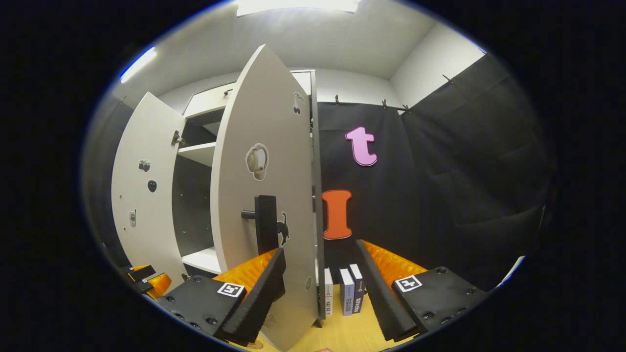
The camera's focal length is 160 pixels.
> whats closer to the camera point x=345, y=286 or point x=186, y=178
Point x=345, y=286
> Is it more than 40 cm from the camera to point x=347, y=111?
Yep
> Please determine whether point x=359, y=89 is closer to the camera than point x=403, y=105.
Nope
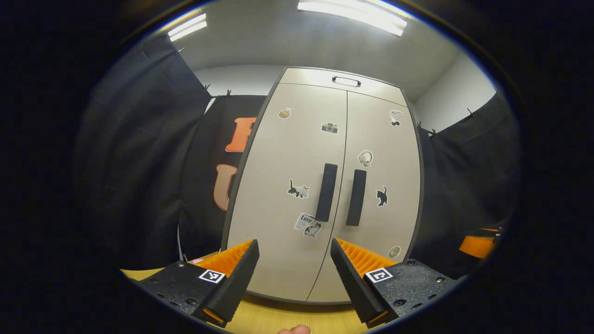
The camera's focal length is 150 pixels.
> whats closer to the camera the beige cabinet @ x=288, y=152 or point x=185, y=118
The beige cabinet @ x=288, y=152
> Is it more than 200 cm from the camera to point x=242, y=81?
Nope
> Please determine whether point x=286, y=274 is closer to the camera than point x=409, y=116.
Yep
